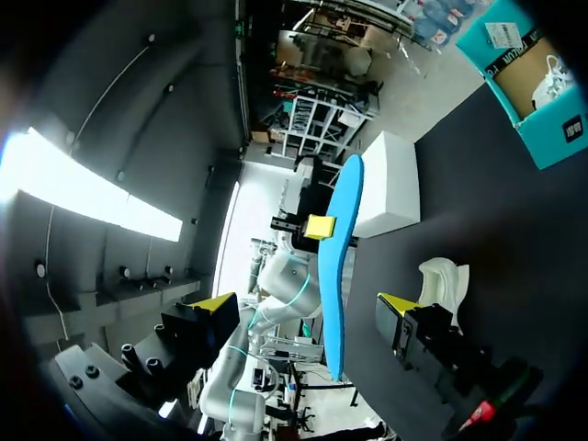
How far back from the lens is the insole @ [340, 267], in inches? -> 7 in
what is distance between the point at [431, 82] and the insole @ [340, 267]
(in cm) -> 237 cm
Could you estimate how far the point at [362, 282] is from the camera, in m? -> 0.83 m
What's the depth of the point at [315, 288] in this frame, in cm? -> 45 cm
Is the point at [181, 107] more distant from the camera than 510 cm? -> no
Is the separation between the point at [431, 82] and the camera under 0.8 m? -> no
